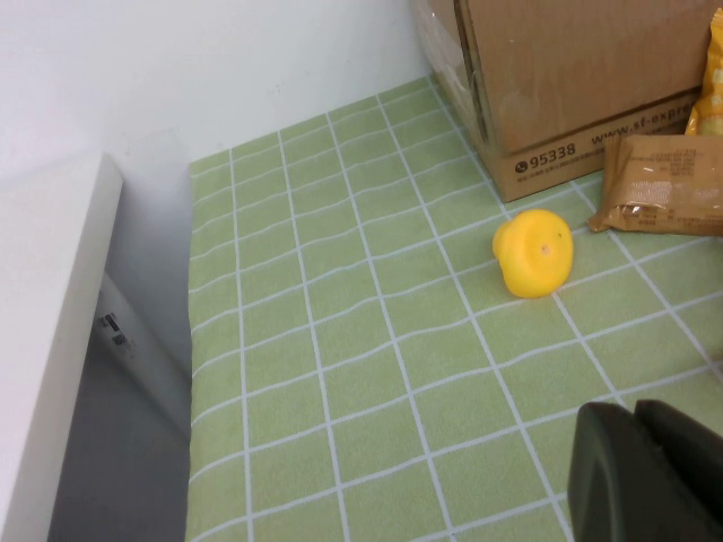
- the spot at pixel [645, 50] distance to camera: 39.8 cm
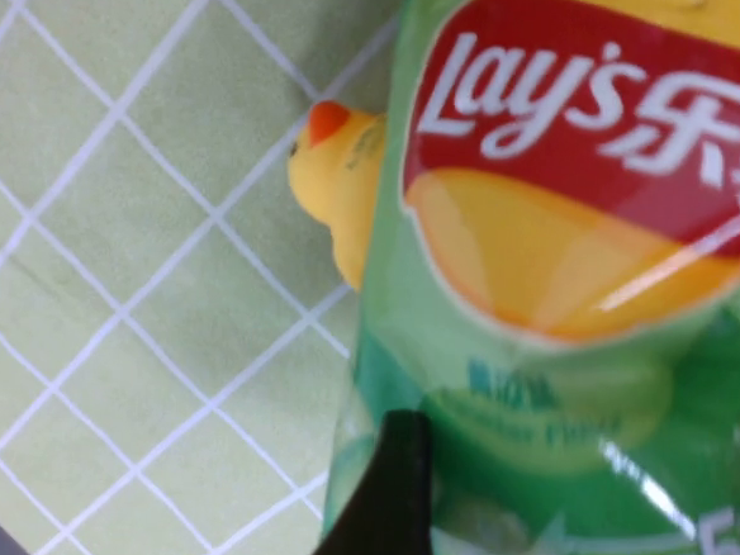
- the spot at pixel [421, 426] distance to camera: 10.4 cm
